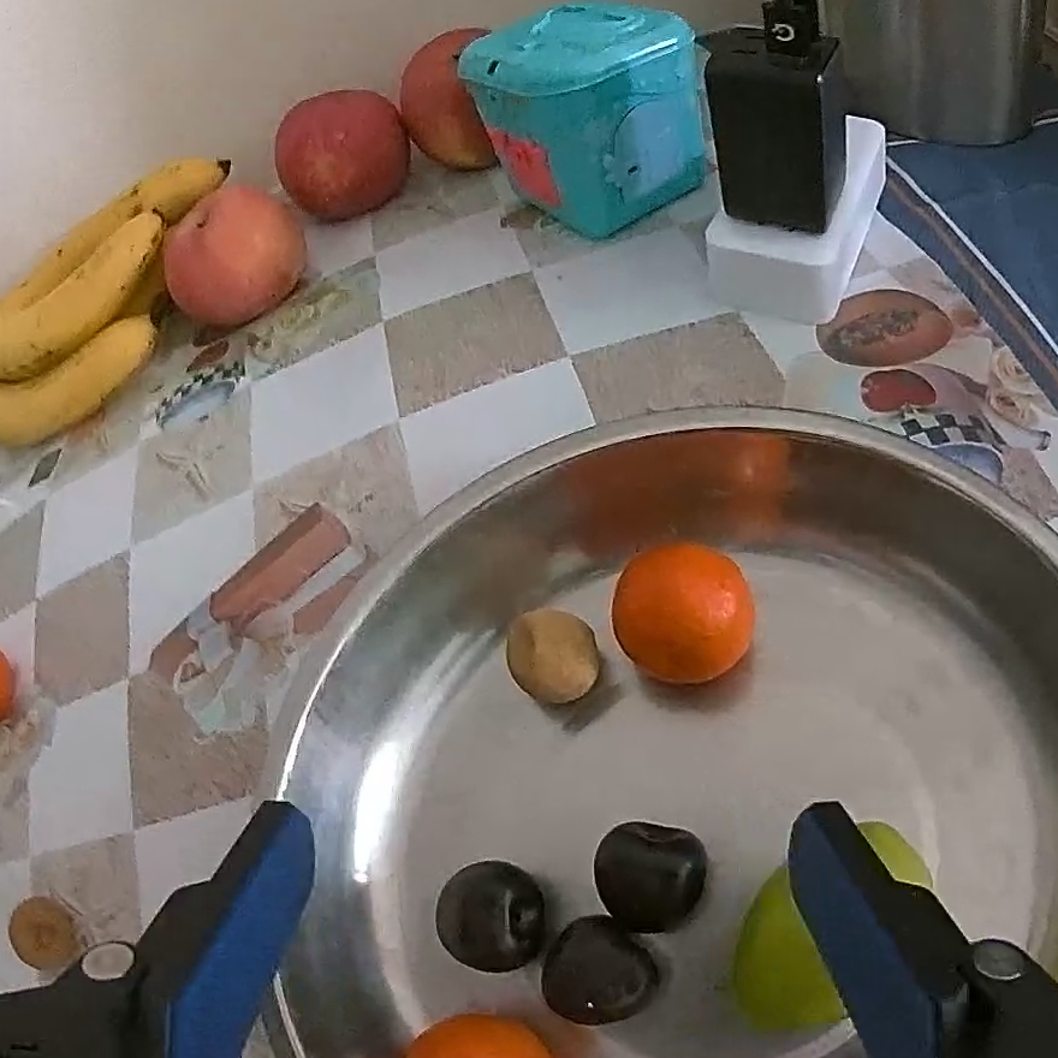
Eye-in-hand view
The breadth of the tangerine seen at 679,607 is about 3.6 centimetres.
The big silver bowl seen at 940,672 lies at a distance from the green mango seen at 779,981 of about 9.5 centimetres.
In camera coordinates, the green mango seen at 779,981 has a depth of 13.9 centimetres.
